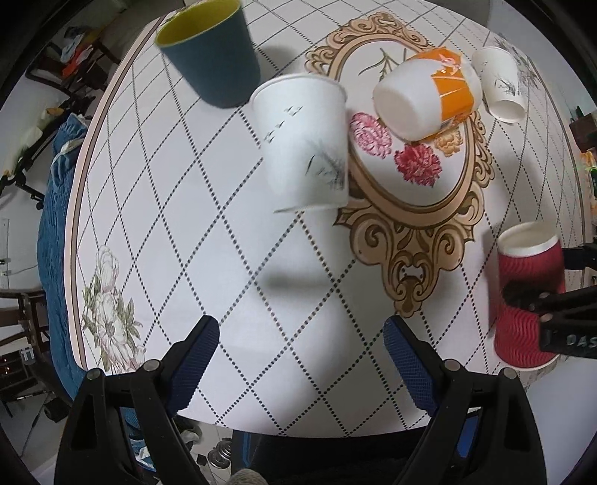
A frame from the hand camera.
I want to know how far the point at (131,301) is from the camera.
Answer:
Maybe 0.196 m.
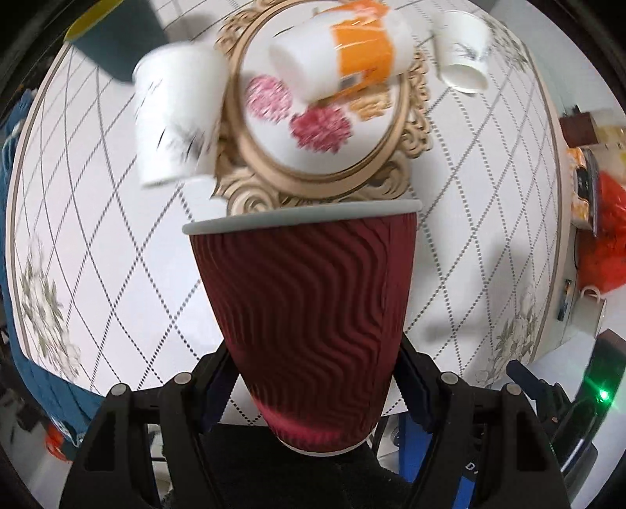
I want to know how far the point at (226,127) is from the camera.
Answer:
Maybe 0.157 m.
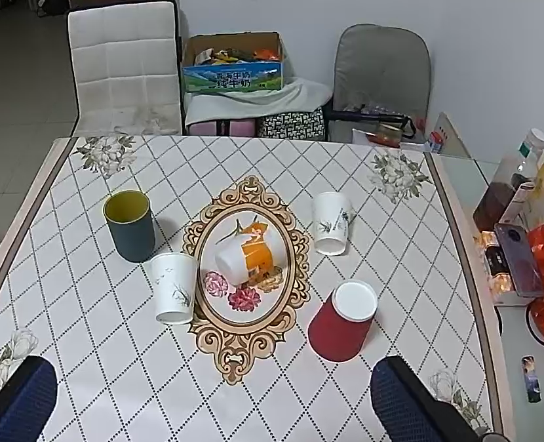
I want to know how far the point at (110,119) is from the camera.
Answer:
Maybe 1.397 m.
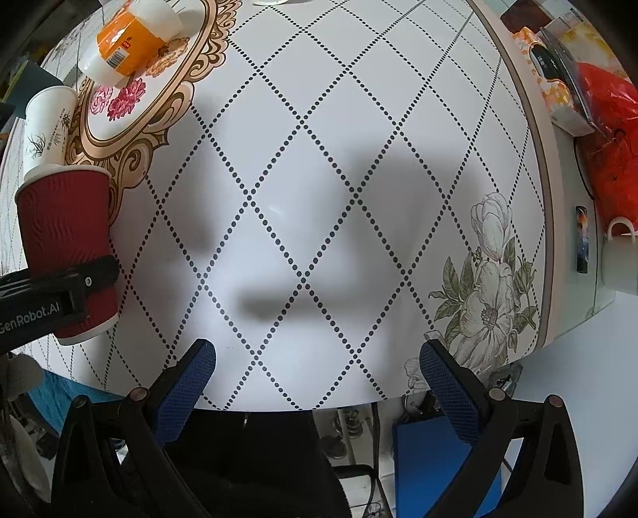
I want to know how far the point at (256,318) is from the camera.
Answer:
Maybe 0.181 m.
